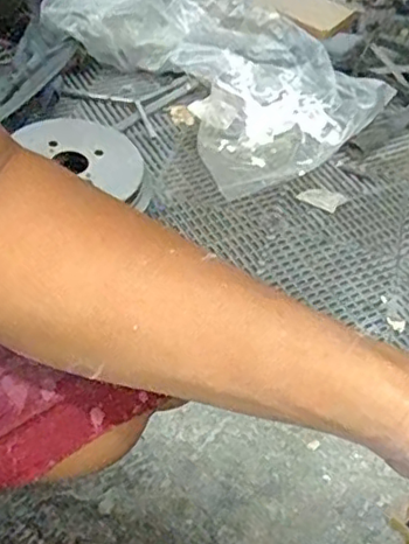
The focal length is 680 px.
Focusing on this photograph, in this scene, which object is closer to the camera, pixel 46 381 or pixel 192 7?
pixel 46 381

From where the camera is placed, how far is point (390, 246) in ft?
3.50

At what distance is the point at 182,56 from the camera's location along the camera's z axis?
124.3cm

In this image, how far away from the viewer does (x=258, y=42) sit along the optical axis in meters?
1.28

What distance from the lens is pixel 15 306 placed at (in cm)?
32.2

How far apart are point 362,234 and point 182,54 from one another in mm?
473

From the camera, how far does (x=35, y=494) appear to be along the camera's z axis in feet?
2.45

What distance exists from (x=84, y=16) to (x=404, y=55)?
655mm

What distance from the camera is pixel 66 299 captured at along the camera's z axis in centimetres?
31.7

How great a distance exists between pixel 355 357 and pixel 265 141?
3.090 feet

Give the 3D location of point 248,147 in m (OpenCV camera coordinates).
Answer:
(0.074, -0.213, 1.169)

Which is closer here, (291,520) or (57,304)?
(57,304)

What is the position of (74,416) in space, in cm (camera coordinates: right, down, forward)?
(-7.5, 8.3, 38.4)

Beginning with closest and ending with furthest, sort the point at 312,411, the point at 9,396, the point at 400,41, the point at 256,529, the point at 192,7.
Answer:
the point at 312,411, the point at 9,396, the point at 256,529, the point at 192,7, the point at 400,41

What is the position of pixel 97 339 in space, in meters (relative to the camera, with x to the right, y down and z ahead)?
(-0.051, 0.032, 0.319)

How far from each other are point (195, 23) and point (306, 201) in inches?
16.09

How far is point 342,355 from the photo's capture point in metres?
0.29

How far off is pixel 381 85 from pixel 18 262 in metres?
1.10

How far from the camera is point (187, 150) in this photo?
45.77 inches

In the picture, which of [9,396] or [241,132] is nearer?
[9,396]

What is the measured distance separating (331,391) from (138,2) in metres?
1.09

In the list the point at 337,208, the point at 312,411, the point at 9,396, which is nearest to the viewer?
the point at 312,411

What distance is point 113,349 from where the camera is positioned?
321 mm
